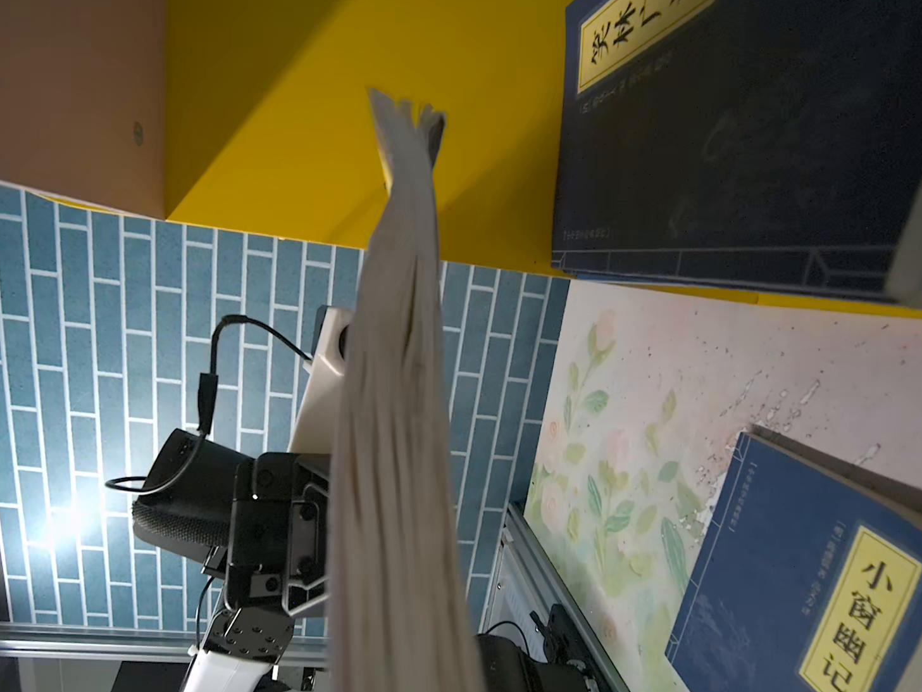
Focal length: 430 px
From the camera's point of view, which way should the gripper move to get away from the book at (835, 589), left or right?
[A] right [B] left
B
Suppose you trimmed away the left half of the picture. Would most of the book remain?
[A] yes [B] no
A
